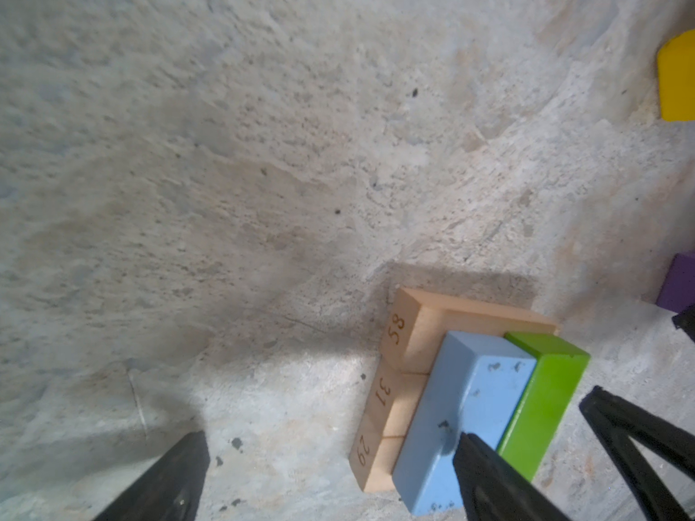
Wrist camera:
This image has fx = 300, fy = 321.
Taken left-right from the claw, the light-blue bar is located 0.043 m right.
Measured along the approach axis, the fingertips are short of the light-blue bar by 0.005 m.
